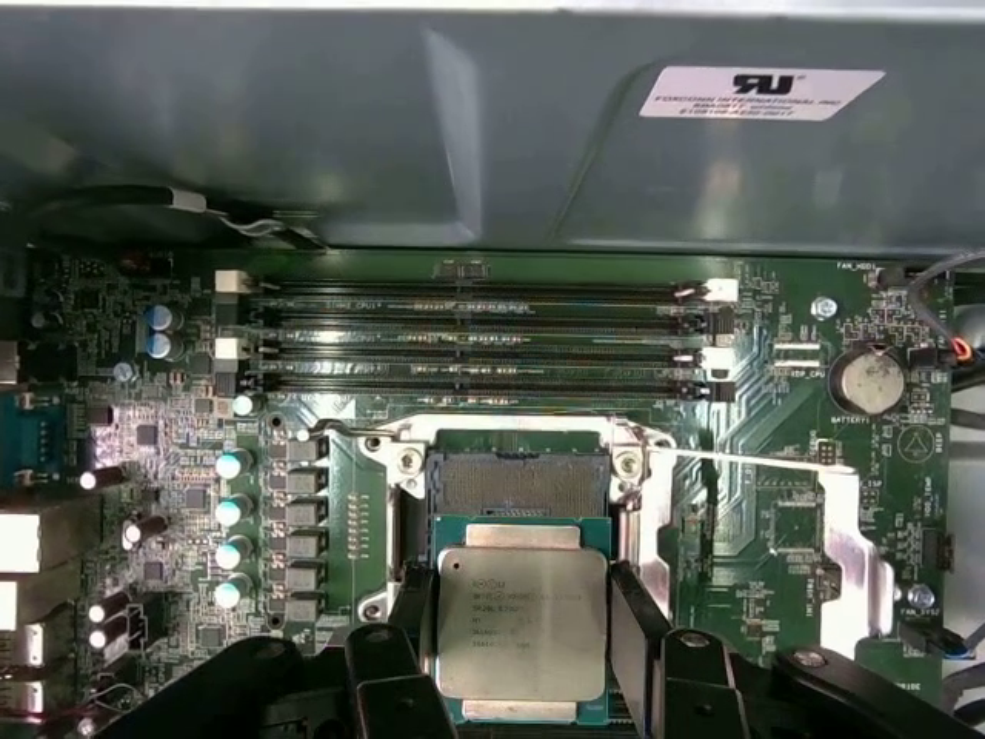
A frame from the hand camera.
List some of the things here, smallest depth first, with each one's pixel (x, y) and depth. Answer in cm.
metal CPU socket: [516, 624]; 15.1 cm
cylindrical capacitor: [139, 531]; 19.0 cm
cylindrical capacitor: [99, 478]; 19.1 cm
cylindrical capacitor: [159, 345]; 19.2 cm
cylindrical capacitor: [159, 317]; 19.2 cm
cylindrical capacitor: [243, 405]; 19.3 cm
cylindrical capacitor: [230, 511]; 19.3 cm
black RAM slot: [682, 291]; 19.3 cm
cylindrical capacitor: [230, 465]; 19.3 cm
cylindrical capacitor: [228, 595]; 19.4 cm
cylindrical capacitor: [236, 550]; 19.4 cm
cylindrical capacitor: [114, 604]; 19.5 cm
cylindrical capacitor: [117, 627]; 19.5 cm
black RAM slot: [474, 385]; 19.8 cm
black RAM slot: [339, 321]; 19.8 cm
black RAM slot: [417, 354]; 19.9 cm
green computer motherboard: [205, 377]; 20.1 cm
black cable: [967, 419]; 21.1 cm

